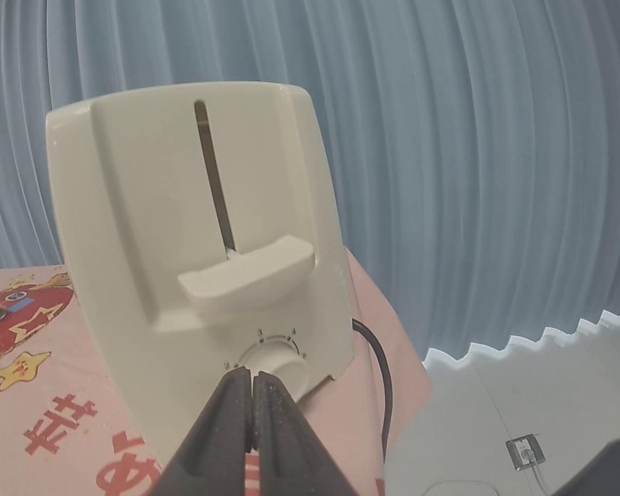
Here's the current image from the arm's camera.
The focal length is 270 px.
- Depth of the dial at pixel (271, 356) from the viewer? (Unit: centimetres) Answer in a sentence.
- The camera sees the dial at pixel (271, 356) at a depth of 10.2 centimetres.
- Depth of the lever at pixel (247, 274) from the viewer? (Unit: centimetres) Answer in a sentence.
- The camera sees the lever at pixel (247, 274) at a depth of 8.1 centimetres.
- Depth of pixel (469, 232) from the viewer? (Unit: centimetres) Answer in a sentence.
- The camera sees pixel (469, 232) at a depth of 88.4 centimetres.
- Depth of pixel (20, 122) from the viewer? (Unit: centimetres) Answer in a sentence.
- The camera sees pixel (20, 122) at a depth of 73.2 centimetres.
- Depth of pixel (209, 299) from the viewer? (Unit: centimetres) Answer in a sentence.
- The camera sees pixel (209, 299) at a depth of 7.1 centimetres.
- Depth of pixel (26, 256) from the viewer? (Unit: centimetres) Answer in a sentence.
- The camera sees pixel (26, 256) at a depth of 101.8 centimetres.
